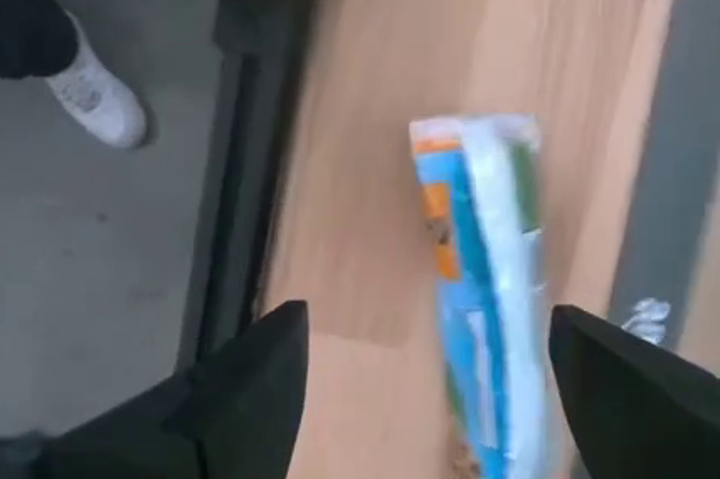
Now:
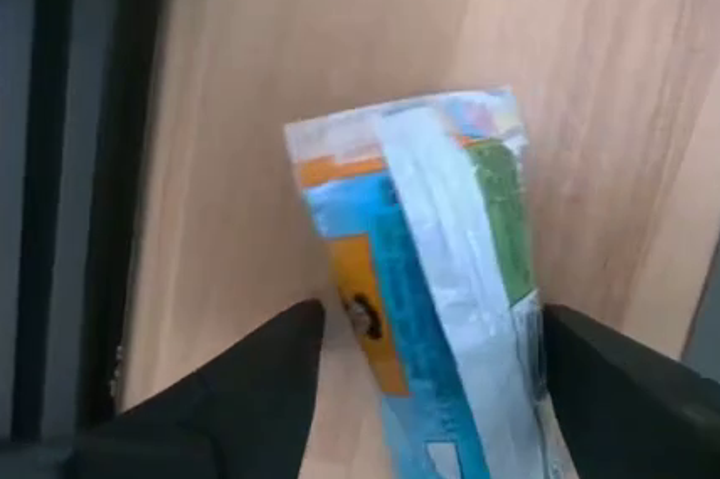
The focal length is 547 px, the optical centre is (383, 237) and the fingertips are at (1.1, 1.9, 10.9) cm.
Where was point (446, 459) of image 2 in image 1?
[477, 322]
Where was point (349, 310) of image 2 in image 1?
[431, 228]
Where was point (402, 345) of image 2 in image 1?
[459, 249]
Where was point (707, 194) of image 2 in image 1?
[619, 177]
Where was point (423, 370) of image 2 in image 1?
[469, 266]
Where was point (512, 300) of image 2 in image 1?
[524, 229]
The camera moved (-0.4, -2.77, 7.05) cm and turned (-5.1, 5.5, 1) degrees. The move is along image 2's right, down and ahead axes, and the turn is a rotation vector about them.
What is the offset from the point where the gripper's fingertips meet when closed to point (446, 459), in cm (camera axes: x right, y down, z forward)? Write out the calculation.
Same point in image 1: (477, 322)
Lens distortion: small
With the camera's turn undone = (477, 322) rotated by (5.1, -5.5, -1) degrees = (424, 271)
Shift in y = 271 - 459 = -188 px
Pixels from centre = 271 - 237 = 34 px
Depth = (focal length · move down - pixels from centre · move ahead) / shift = (547 · (-2.77) - 34 · 7.05) / (-188) = (-1515.19 - 239.7) / (-188) = -1754.89 / (-188) = 9.3 cm
Right of the camera = (x - centre x) · depth / focal length = (446 - 383) · 9.3 / 547 = 1.1 cm
Down from the camera = (y - centre y) · depth / focal length = (459 - 237) · 9.3 / 547 = 3.8 cm
From the fingertips = (right, down, depth) - fingertips = (1.1, 3.8, 9.3) - (1.1, 1.9, 10.9) = (0.0, 1.9, -1.6) cm
If I closed now, would that point be between the fingertips? maybe
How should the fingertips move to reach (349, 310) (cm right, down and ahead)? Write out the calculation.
Same point in image 1: (431, 228)
Lens distortion: small
With the camera's turn undone = (431, 228) rotated by (5.1, -5.5, -1) degrees = (378, 179)
Shift in y = 179 - 310 = -131 px
Pixels from centre = 179 - 237 = -58 px
Depth = (focal length · move down - pixels from centre · move ahead) / shift = (547 · (-2.77) - (-58) · 7.05) / (-131) = (-1515.19 - (-408.9)) / (-131) = -1106.29 / (-131) = 8.4 cm
Right of the camera = (x - centre x) · depth / focal length = (349 - 383) · 8.4 / 547 = -0.5 cm
Down from the camera = (y - centre y) · depth / focal length = (310 - 237) · 8.4 / 547 = 1.1 cm
From the fingertips = (right, down, depth) - fingertips = (-0.5, 1.1, 8.4) - (1.1, 1.9, 10.9) = (-1.6, -0.8, -2.5) cm
If I closed now, would that point be between the fingertips? maybe
